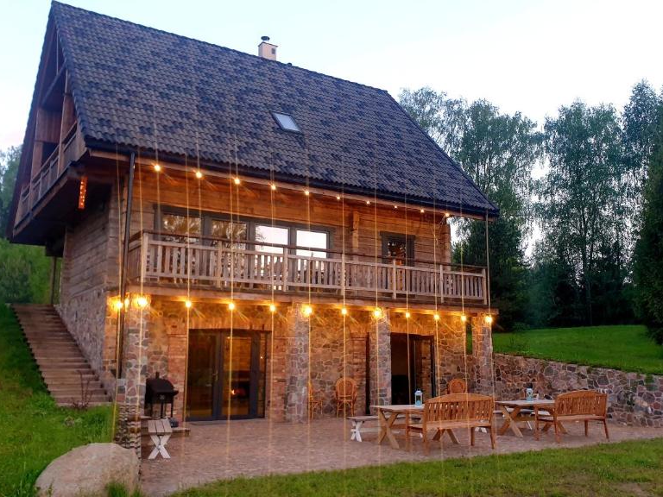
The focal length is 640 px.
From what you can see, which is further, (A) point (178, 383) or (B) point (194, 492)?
(A) point (178, 383)

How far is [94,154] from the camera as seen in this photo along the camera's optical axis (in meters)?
12.7

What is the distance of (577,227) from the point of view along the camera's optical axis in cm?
3059

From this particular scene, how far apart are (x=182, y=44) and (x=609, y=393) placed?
15005 millimetres

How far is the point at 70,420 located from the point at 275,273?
200 inches

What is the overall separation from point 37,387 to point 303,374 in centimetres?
538

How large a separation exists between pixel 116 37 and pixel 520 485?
1526 cm

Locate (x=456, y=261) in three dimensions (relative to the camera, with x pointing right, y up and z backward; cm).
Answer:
(563, -56, -2839)

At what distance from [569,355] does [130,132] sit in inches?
520

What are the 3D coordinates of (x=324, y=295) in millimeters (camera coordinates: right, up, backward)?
(-161, -1075, -14551)

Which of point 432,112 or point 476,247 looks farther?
point 432,112

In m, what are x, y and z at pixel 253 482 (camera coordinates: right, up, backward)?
(-0.90, -2.73, -7.46)

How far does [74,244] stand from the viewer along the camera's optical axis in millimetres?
18099

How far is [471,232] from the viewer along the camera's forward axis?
1094 inches

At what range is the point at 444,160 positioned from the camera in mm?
19873

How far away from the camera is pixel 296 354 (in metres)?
14.1

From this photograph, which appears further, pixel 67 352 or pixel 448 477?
pixel 67 352

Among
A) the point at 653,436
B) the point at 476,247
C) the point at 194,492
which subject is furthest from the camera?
the point at 476,247

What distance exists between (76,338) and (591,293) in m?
23.0

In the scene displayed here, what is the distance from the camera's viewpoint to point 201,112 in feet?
51.7

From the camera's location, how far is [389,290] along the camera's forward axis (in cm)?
1539

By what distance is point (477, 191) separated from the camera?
61.3 feet

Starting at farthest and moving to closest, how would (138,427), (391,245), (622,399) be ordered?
(391,245)
(622,399)
(138,427)
